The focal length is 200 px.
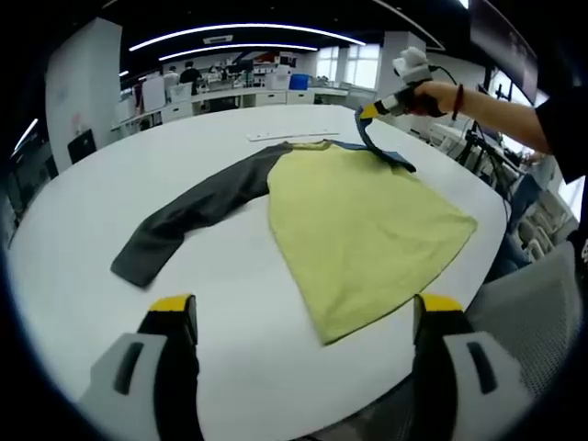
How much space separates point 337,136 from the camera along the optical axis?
587 millimetres

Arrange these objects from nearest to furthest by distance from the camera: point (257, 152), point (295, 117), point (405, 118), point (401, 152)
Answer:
point (257, 152) → point (401, 152) → point (295, 117) → point (405, 118)

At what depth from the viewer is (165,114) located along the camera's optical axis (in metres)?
1.566

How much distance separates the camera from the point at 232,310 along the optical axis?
0.542 ft

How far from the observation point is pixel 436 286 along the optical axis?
0.192m

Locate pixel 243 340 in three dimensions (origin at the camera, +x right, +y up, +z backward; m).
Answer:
(-0.054, -0.113, -0.144)

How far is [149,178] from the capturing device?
1.123 feet

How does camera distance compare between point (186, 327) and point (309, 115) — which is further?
point (309, 115)

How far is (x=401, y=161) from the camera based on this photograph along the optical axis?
44.1 cm

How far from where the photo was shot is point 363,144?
1.809 ft

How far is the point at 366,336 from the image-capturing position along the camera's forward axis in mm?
152

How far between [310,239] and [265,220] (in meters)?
0.070

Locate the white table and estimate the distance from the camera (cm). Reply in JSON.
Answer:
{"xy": [230, 294], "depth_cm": 17.9}

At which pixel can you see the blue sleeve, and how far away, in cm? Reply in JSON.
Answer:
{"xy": [381, 152], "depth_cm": 43.3}

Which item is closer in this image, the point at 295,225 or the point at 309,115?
the point at 295,225

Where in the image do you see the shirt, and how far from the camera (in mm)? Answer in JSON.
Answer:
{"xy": [358, 229], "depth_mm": 262}

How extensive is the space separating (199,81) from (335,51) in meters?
4.423

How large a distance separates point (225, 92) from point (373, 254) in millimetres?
2724

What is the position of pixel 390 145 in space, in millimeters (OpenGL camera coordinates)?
(298, 240, -582)

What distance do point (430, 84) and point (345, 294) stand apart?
0.379 meters
